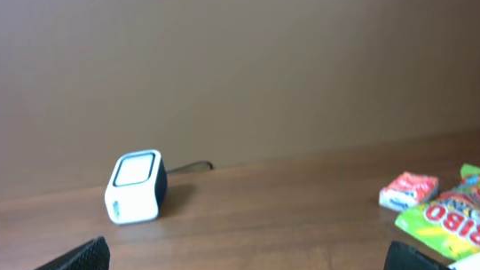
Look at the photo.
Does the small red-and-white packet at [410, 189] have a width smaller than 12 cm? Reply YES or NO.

YES

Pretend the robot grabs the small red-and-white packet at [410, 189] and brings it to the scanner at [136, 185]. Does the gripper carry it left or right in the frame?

left

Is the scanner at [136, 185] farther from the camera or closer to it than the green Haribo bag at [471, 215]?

farther

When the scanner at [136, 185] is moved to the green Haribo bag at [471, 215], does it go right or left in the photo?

right

